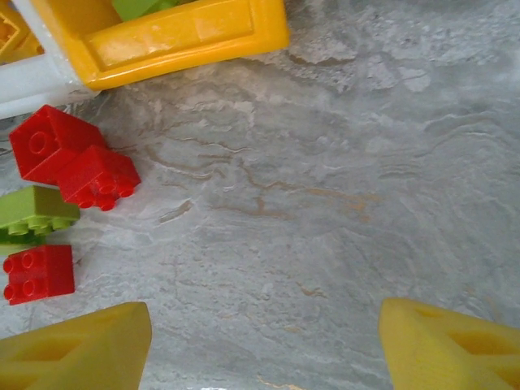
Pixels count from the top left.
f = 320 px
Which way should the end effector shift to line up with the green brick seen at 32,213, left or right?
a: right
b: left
b: left
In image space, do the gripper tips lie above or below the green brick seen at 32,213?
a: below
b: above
a: below
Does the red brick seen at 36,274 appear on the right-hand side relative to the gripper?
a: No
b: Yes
a: No
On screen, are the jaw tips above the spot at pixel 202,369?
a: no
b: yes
b: yes
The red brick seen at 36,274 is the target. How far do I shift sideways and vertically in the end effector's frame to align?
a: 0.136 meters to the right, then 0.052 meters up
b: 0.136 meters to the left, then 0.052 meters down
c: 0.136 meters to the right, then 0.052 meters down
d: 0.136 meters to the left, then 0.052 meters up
b: 0.136 meters to the left, then 0.052 meters down
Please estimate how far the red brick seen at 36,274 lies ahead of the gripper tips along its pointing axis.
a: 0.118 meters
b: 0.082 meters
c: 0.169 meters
b: 0.082 meters
